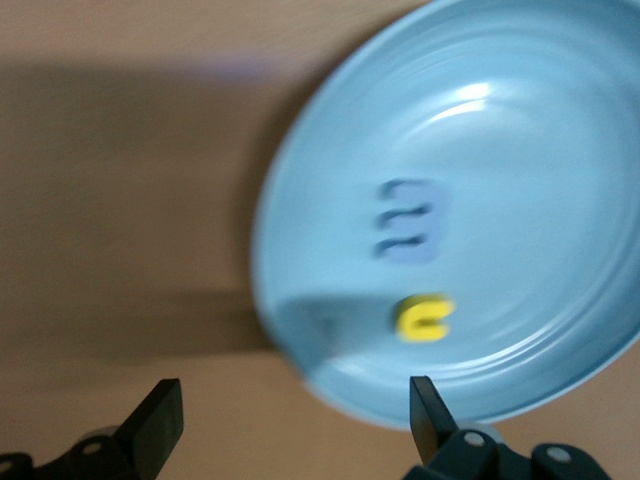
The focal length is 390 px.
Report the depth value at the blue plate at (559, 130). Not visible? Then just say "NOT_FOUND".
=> ~6.3 inches
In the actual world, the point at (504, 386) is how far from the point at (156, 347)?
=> ~7.0 inches
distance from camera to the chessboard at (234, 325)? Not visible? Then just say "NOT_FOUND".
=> NOT_FOUND
